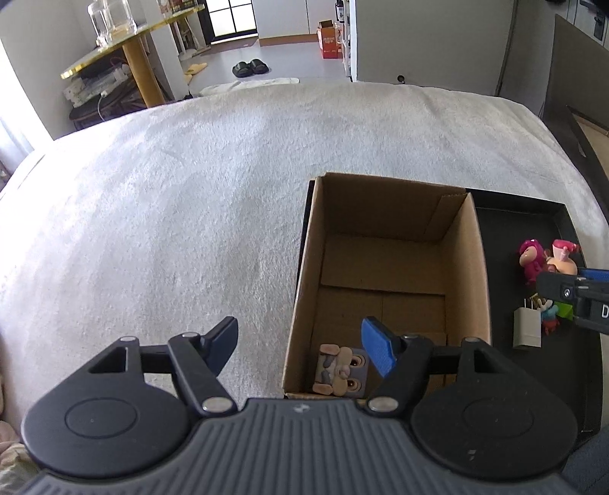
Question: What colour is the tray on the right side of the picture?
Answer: The tray is black.

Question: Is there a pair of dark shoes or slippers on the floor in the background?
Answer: Yes, a dark pair is on the floor near the top of the picture.

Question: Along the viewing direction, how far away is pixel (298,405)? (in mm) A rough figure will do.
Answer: ~60 millimeters.

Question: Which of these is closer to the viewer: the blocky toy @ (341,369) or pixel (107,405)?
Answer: Pixel (107,405).

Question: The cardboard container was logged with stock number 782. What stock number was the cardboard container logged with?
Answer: Stock number 782

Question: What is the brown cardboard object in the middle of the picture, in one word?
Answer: Box

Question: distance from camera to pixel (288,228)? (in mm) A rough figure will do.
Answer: ~355 millimeters.

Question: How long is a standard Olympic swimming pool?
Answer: A standard Olympic swimming pool is 50 metres long.

